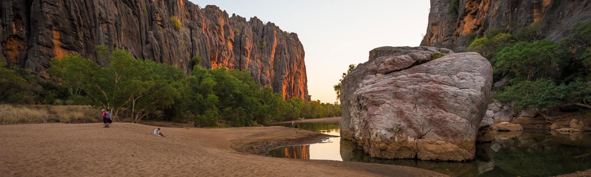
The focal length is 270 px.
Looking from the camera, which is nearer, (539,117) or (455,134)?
(455,134)

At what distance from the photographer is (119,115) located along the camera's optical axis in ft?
136

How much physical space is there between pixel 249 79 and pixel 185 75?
17.2m

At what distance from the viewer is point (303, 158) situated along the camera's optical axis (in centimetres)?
1920

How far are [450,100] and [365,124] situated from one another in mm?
5690

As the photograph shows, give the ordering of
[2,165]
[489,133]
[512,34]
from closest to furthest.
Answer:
[2,165] → [489,133] → [512,34]

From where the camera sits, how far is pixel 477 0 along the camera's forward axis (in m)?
71.3

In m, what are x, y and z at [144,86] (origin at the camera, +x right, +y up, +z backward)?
(-17.40, 0.23, -31.61)

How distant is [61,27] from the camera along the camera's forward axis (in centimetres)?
4716

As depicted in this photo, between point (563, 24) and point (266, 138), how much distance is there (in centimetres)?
4797

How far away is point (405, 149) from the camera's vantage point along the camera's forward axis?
1691cm

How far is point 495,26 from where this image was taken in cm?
5859

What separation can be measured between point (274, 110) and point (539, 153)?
5352 cm

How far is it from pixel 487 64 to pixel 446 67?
121 inches

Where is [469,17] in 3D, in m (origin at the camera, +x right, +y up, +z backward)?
(46.65, 19.18, -73.56)

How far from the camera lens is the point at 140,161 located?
1093cm

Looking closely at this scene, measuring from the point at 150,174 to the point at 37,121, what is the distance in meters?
25.8

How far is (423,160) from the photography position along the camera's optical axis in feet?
53.5

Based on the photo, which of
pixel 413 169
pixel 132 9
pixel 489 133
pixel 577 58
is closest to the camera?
pixel 413 169

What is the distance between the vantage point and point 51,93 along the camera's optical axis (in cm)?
4050

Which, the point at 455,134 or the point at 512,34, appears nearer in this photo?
the point at 455,134

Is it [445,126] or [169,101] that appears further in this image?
[169,101]

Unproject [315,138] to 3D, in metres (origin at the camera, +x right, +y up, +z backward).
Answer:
(2.41, -6.09, -33.38)
